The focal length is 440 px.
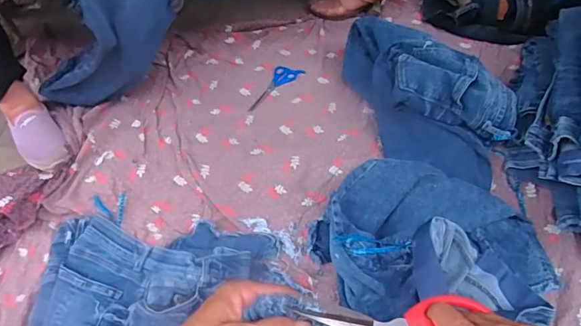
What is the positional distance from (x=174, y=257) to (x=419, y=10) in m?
0.822

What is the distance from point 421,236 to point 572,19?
497mm

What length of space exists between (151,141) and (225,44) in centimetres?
32.3

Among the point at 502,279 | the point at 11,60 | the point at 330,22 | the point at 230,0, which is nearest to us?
the point at 502,279

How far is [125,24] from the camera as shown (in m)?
0.890

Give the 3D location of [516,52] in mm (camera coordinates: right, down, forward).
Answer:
(511, -251, 1001)

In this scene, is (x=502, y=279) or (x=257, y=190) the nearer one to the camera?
(x=502, y=279)

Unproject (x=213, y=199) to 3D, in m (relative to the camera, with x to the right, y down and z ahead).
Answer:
(-0.158, 0.075, 0.909)

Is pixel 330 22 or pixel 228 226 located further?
pixel 330 22

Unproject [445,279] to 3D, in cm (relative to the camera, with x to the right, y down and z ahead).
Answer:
(26.5, 20.0, 75.8)

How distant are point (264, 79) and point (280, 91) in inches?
2.25

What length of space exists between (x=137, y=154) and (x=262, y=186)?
0.276 meters

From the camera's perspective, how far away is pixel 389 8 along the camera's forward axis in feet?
3.719

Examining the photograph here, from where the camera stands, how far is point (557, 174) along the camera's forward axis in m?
0.738

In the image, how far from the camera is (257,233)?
0.867 metres

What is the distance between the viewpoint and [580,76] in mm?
741

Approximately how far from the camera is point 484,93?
797 mm

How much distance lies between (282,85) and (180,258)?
44.4 cm

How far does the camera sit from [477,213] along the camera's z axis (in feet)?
2.640

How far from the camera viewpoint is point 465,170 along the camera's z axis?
84.8 centimetres

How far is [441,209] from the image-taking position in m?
0.796

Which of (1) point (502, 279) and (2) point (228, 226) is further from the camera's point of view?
(2) point (228, 226)

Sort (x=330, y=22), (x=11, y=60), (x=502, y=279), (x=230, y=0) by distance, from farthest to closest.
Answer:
(x=230, y=0), (x=330, y=22), (x=11, y=60), (x=502, y=279)
